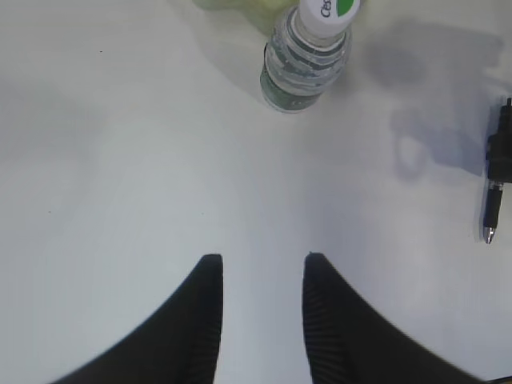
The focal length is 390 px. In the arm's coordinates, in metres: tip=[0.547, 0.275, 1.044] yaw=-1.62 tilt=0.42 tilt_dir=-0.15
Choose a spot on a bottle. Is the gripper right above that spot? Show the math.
Bottle: at (308, 56)
Where the gripper would land: (246, 227)
Offset right in the picture ≈ 0.036 m
Offset up in the picture ≈ 0.123 m
Picture right, in the arm's axes = (cos(yaw), sin(yaw)) = (cos(-1.62), sin(-1.62)) = (-0.049, -0.999)
Picture up, in the arm's axes = (-sin(yaw), cos(yaw)) = (0.999, -0.049)
Move = offset right × picture right + offset up × picture up = 0.036 × (-0.049, -0.999) + 0.123 × (0.999, -0.049) = (0.121, -0.042) m
Goal = tip + move = (0.547, 0.275) + (0.121, -0.042) = (0.668, 0.233) m
Distance to move = √(0.121² + (-0.042)²) = 0.128 m
Lined up (within 0.02 m)? 0.128 ≥ 0.02, so no
